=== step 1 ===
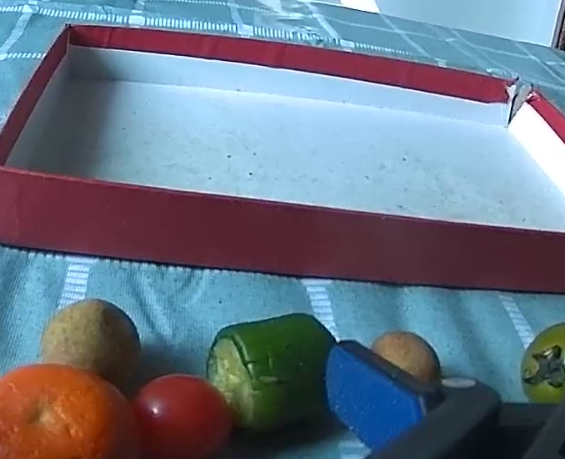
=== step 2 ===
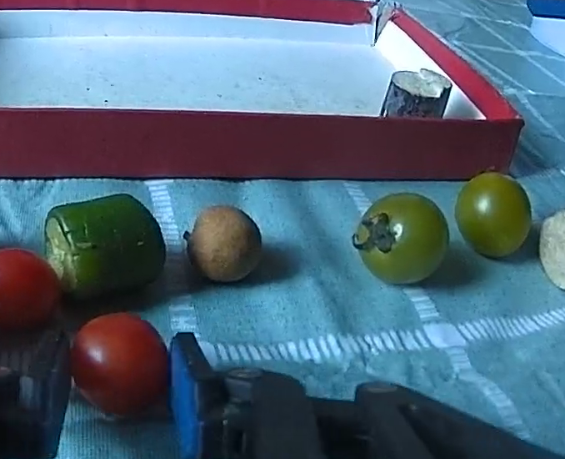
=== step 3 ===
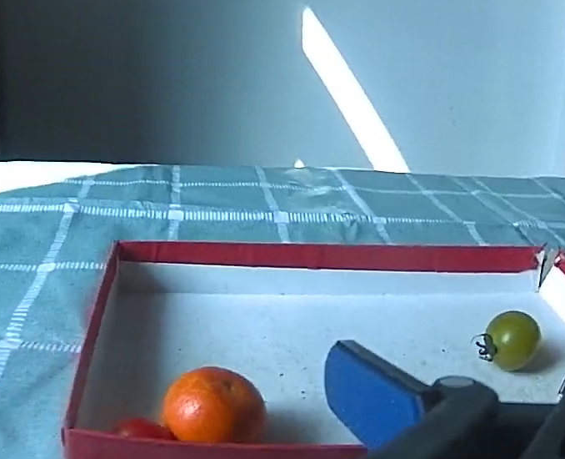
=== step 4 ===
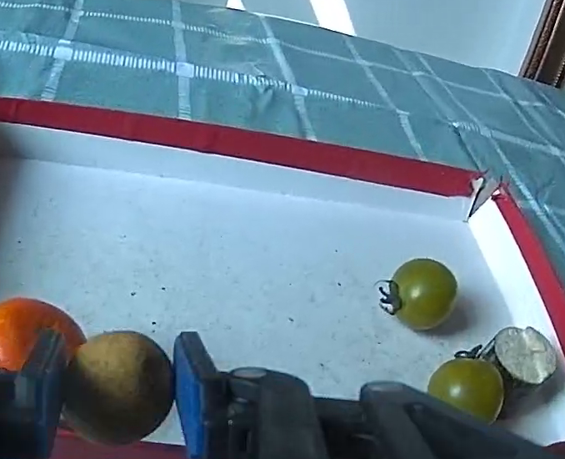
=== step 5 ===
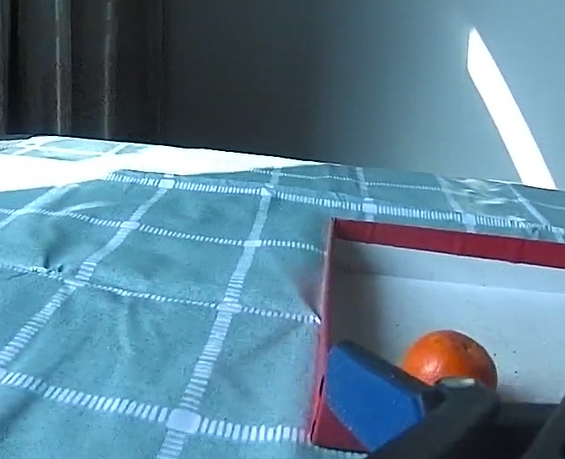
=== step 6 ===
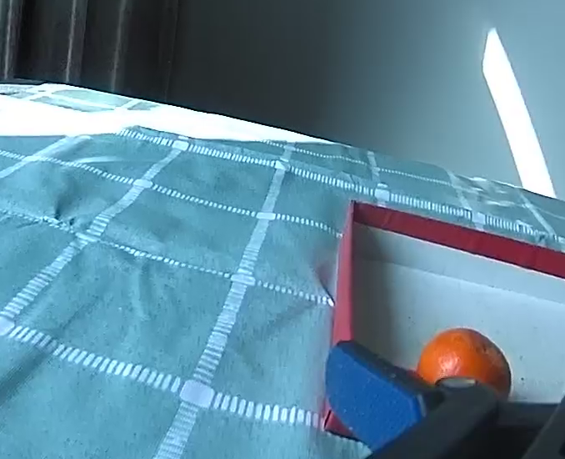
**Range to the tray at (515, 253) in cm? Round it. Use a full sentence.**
Along the camera's viewing axis, the tray at (515, 253) is 40 cm out.

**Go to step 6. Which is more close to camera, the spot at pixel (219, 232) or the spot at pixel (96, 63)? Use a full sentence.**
Between the spot at pixel (96, 63) and the spot at pixel (219, 232), the nearer to the camera turns out to be the spot at pixel (219, 232).

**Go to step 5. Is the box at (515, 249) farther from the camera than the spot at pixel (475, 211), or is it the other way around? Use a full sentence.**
Comparing the box at (515, 249) with the spot at pixel (475, 211), the object at greater depth is the spot at pixel (475, 211).

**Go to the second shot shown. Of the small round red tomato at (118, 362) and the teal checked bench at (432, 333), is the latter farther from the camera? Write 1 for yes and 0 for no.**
1

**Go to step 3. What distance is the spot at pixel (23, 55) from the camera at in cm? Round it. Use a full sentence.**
In camera coordinates, the spot at pixel (23, 55) has a depth of 121 cm.

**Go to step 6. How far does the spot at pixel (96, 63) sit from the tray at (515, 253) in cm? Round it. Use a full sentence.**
A straight line from the tray at (515, 253) to the spot at pixel (96, 63) would be 100 cm long.

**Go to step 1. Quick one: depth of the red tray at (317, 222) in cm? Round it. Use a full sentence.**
The range from the camera to the red tray at (317, 222) is 22 cm.

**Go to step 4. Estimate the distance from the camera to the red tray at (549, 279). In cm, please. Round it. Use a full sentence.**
The red tray at (549, 279) sits 32 cm from the camera.

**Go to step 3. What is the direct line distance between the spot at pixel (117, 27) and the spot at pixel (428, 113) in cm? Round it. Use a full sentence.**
The 3D distance between the spot at pixel (117, 27) and the spot at pixel (428, 113) comes to 64 cm.

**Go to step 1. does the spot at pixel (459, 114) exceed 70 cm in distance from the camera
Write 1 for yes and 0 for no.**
0

